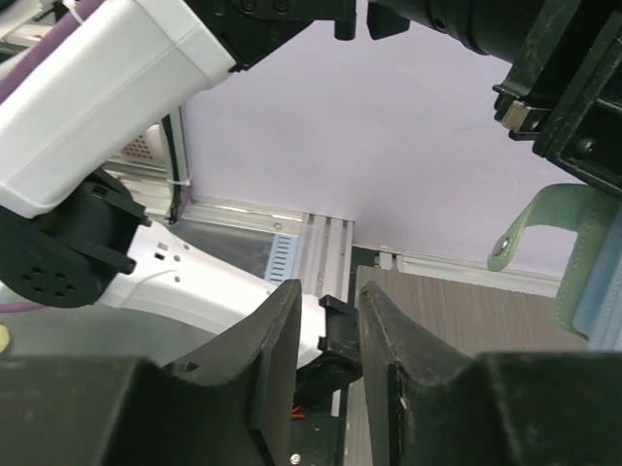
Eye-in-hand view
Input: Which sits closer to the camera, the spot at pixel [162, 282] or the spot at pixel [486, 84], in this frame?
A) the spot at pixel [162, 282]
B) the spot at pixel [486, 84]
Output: A
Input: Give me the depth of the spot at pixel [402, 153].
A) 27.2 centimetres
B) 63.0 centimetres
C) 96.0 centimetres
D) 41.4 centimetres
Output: B
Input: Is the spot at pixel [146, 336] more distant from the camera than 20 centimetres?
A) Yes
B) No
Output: A
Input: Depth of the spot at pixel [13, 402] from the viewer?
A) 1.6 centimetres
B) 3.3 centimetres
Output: B
